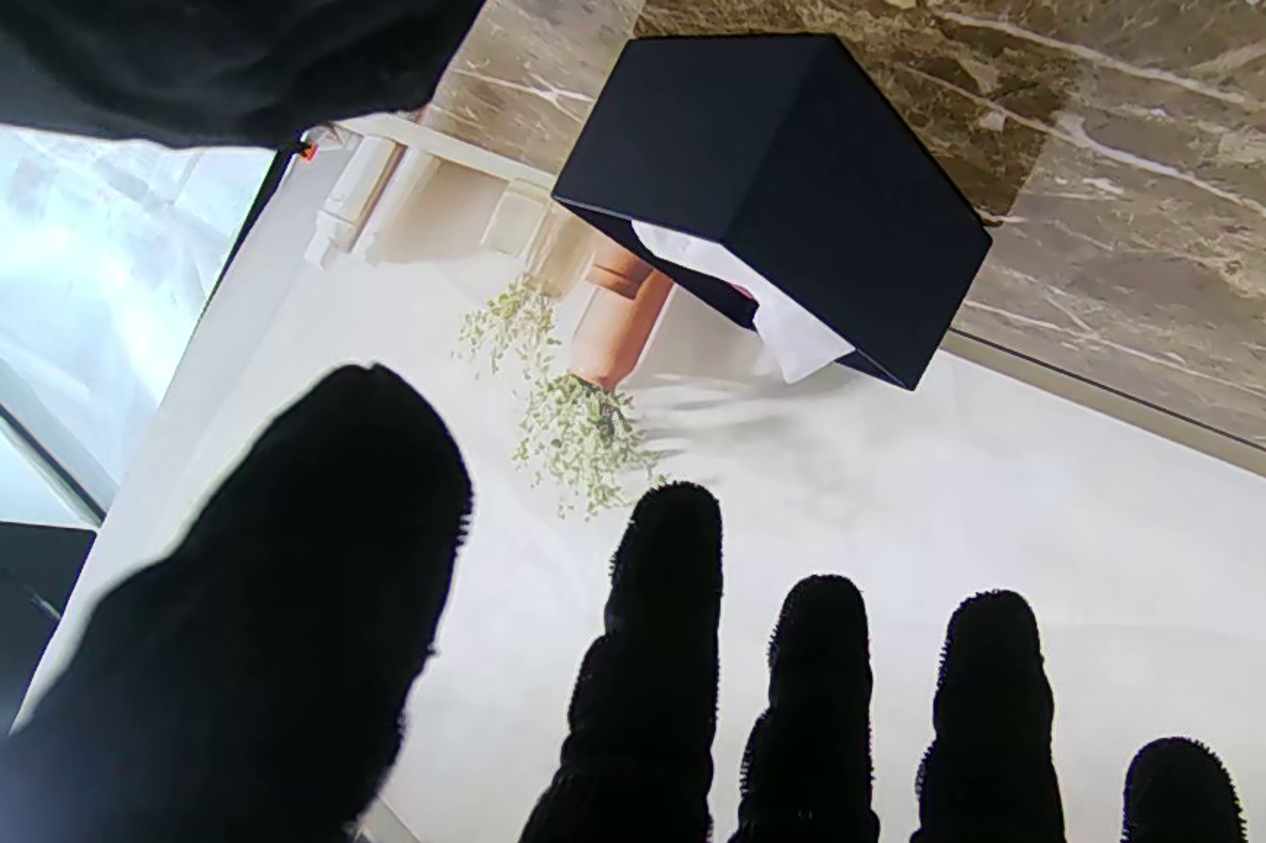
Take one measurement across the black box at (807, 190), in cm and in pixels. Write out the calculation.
True size ≈ 17.2 cm
Edge pixels: (605, 84), (971, 277)
Size in the image = √((971 − 605)² + (277 − 84)²) = 414 px
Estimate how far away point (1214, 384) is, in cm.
38.6
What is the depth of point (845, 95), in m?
0.27
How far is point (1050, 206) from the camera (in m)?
0.29
